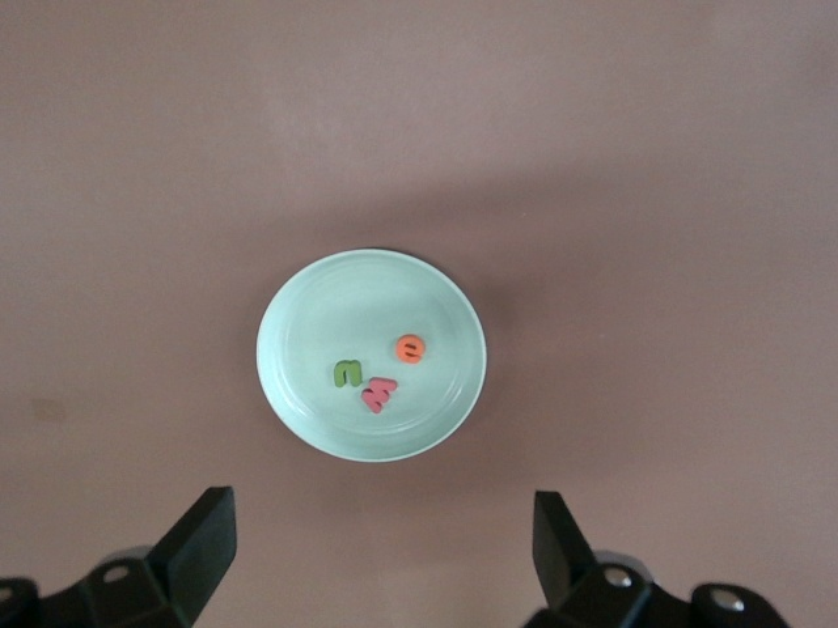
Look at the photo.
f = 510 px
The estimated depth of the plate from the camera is 46.1cm.
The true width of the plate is 19.8cm.
